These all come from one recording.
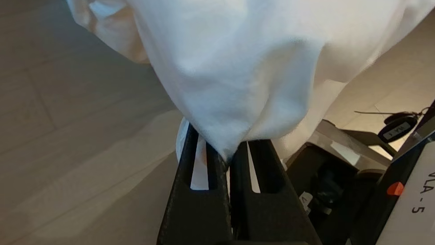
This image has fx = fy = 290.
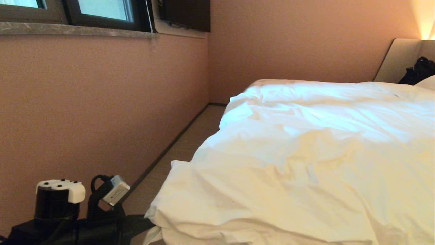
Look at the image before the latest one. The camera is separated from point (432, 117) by 0.423 m.
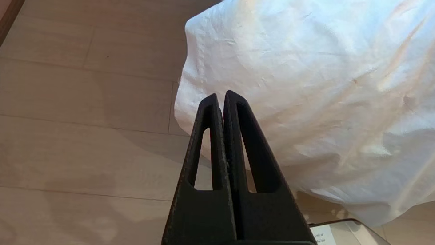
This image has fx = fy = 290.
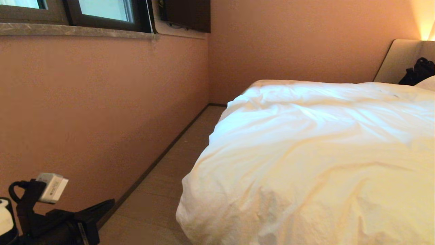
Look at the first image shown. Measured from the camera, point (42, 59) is 0.764 m away.
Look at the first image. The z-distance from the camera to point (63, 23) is 0.823 m.
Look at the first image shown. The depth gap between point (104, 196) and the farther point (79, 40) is 0.139 m.
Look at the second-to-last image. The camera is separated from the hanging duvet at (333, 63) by 0.405 m.
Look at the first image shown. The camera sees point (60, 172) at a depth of 0.669 m.
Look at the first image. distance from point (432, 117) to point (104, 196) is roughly 0.654 m
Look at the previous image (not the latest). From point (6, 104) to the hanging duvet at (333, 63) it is 0.857 m.
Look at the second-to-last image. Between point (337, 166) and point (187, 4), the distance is 0.926 m.
